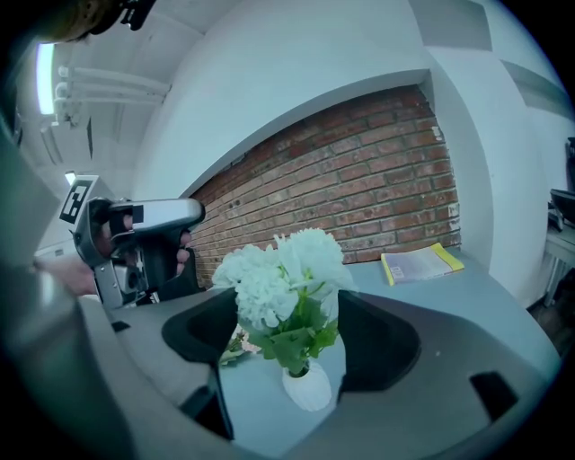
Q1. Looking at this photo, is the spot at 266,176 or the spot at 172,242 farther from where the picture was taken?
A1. The spot at 266,176

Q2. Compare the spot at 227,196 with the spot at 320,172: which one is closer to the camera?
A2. The spot at 320,172

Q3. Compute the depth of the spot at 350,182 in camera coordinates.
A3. 50.3 centimetres

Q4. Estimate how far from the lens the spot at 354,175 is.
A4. 49.0 centimetres

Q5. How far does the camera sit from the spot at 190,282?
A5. 102.2 centimetres

